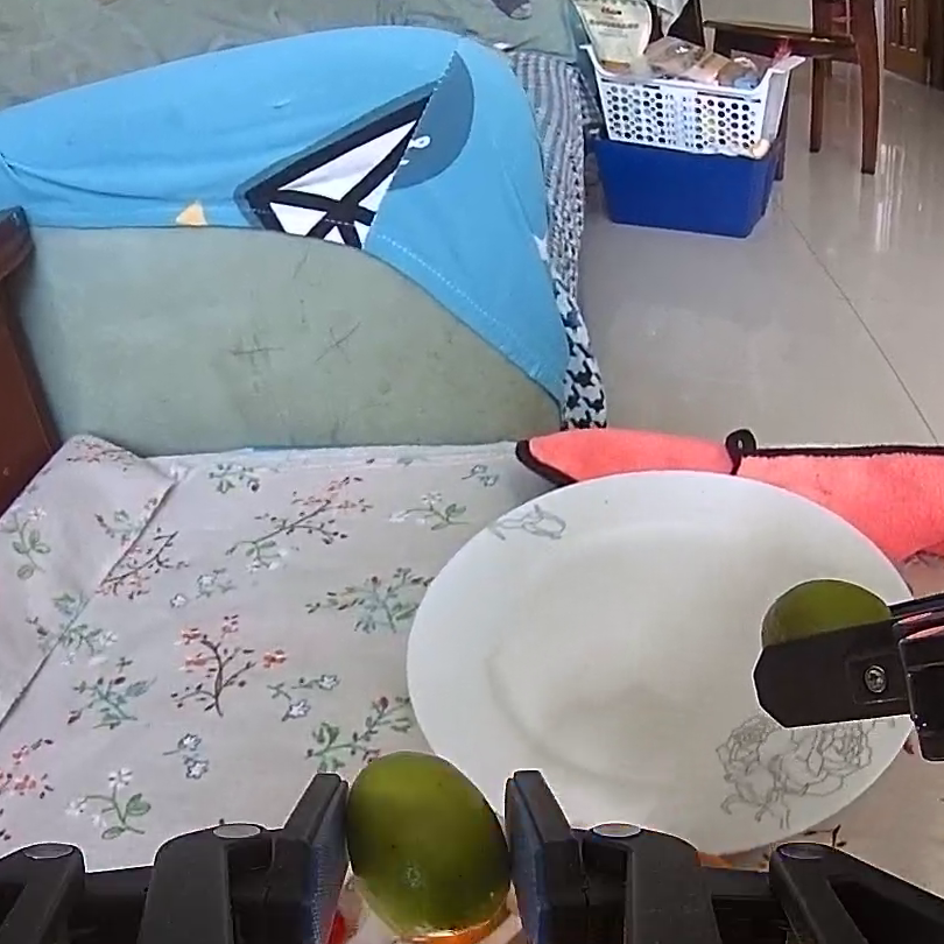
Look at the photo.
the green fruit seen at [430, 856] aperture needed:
2.5 cm
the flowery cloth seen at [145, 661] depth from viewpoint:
38.0 cm
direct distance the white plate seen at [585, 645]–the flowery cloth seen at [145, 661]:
19.5 cm
